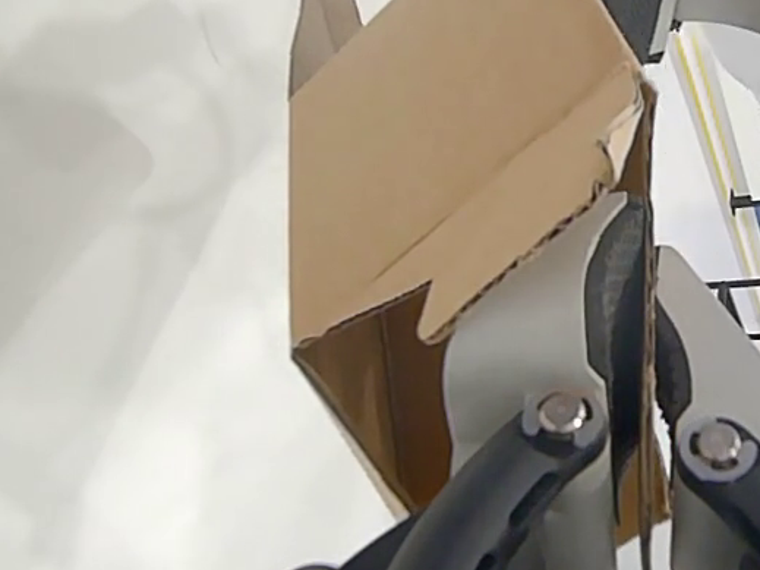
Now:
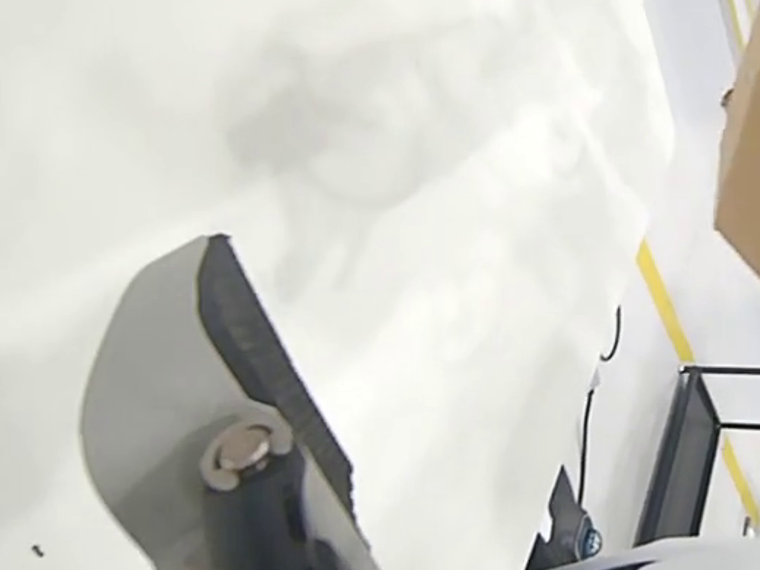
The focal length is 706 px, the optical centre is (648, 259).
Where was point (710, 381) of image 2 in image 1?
hidden
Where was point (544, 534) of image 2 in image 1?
hidden
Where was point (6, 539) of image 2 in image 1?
out of view
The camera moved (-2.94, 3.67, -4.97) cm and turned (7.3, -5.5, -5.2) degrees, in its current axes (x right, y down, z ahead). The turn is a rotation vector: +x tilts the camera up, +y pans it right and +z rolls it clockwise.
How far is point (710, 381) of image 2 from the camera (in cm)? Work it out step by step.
Match in image 1: hidden, so can't triangulate
Estimated depth ~ 258.7 cm
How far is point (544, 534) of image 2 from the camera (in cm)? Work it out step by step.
Match in image 1: hidden, so can't triangulate
Estimated depth ~ 93.9 cm
